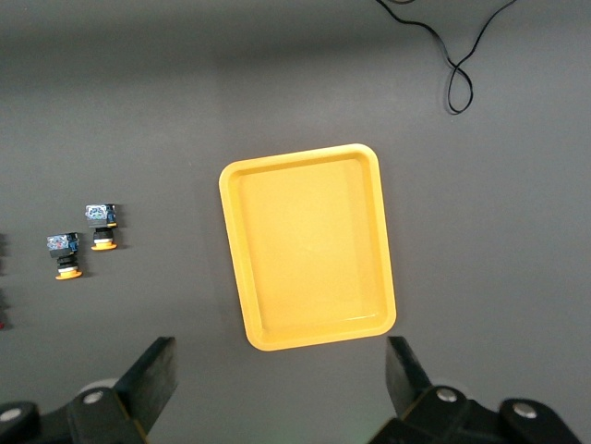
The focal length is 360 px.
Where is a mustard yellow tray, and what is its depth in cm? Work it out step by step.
Pixel: (305, 212)
Edge pixels: (295, 152), (323, 343)
Apparent span = sqrt((323 - 295)^2 + (343 - 152)^2) = 193 px
Real span ≈ 33.4 cm
Distance = focal length * real span / apparent span = 360 * 33.4 / 193 = 62.3 cm
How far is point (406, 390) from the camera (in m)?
0.117
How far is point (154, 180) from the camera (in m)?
0.621
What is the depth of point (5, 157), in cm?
61.8
